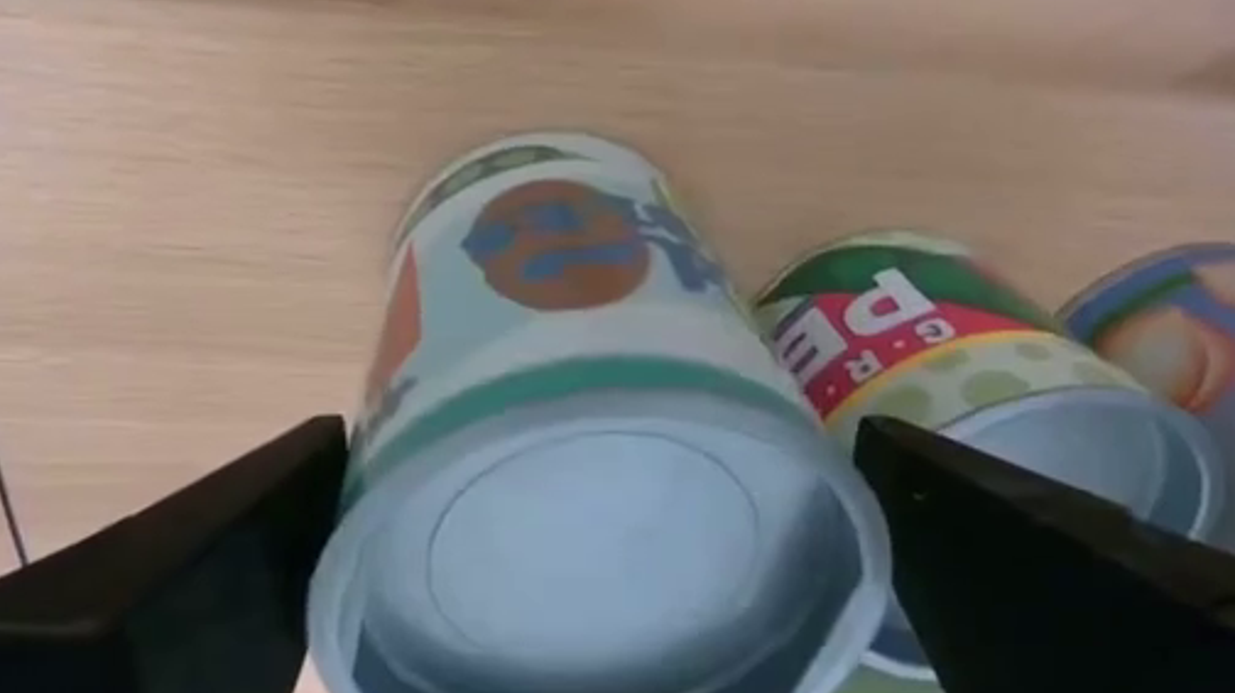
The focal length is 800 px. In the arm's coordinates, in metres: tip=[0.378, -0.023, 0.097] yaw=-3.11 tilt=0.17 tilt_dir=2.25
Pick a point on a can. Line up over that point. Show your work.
Can: at (606, 569)
Where the gripper would land: (615, 442)
Error right in the picture ~ -0.004 m
Error up in the picture ~ -0.005 m
Picture right, in the arm's axes = (cos(yaw), sin(yaw)) = (cos(-3.11), sin(-3.11)) = (-1.000, -0.032)
Picture up, in the arm's axes = (-sin(yaw), cos(yaw)) = (0.032, -1.000)
Move = error right * picture right + error up * picture up = -0.004 * (-1.000, -0.032) + (-0.005) * (0.032, -1.000) = (0.004, 0.005) m
Target = tip + move = (0.378, -0.023) + (0.004, 0.005) = (0.382, -0.018) m
Distance to move = sqrt(0.004**2 + 0.005**2) = 0.006 m
Already lined up (within 0.02 m)? 0.006 < 0.02, so yes
